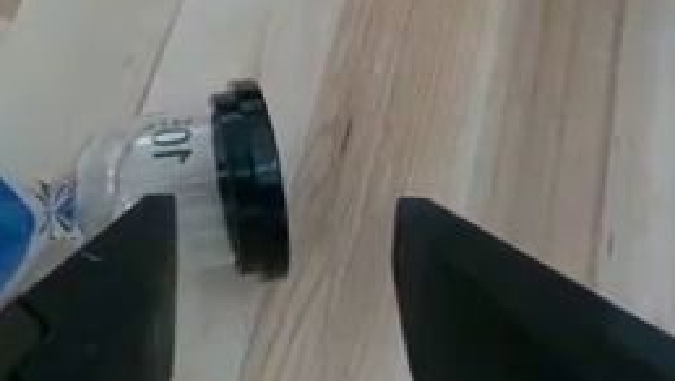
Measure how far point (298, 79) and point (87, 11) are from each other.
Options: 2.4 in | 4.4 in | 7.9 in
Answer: 2.4 in
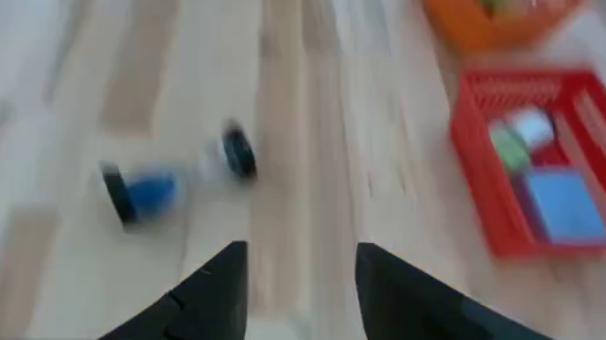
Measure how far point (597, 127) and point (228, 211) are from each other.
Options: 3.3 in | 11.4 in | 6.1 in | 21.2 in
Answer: 11.4 in
